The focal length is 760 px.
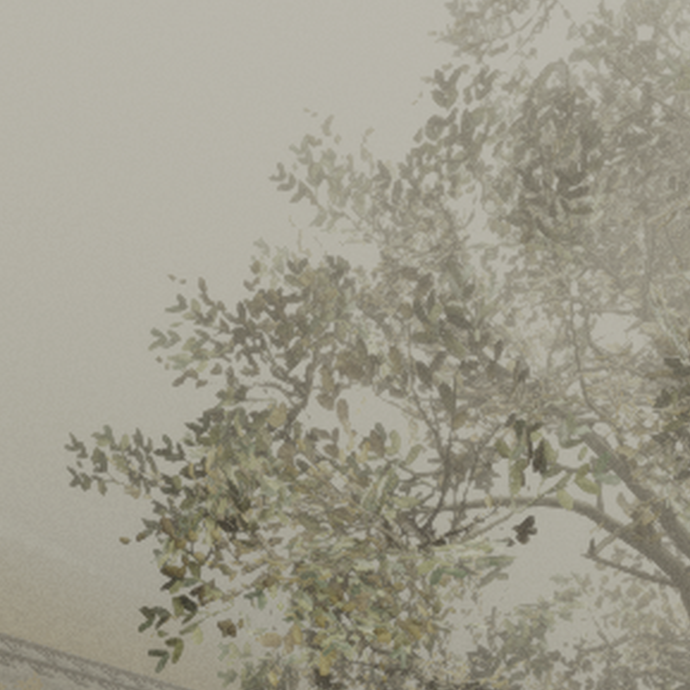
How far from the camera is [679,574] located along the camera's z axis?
8.62 m

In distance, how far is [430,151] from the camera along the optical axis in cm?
828

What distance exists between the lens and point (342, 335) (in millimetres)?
7928

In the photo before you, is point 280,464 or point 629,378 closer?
point 280,464

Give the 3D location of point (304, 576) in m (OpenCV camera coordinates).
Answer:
(-0.39, 2.27, 7.12)

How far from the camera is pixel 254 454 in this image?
8068 mm

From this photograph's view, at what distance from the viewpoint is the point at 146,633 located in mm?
34372

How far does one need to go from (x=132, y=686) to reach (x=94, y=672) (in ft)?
3.89

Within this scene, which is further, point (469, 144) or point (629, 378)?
point (629, 378)

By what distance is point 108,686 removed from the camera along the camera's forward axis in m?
18.8

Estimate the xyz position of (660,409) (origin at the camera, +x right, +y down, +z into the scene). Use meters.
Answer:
(2.31, 0.51, 5.60)

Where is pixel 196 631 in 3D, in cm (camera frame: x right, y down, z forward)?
(-128, 248, 622)

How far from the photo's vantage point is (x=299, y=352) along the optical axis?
25.9ft

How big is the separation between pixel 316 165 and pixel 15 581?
26.8 meters

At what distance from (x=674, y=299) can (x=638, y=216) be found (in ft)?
11.5

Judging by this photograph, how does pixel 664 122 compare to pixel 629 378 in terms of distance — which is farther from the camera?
pixel 629 378

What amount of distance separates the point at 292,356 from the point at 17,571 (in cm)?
3139

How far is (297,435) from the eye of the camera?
8197mm
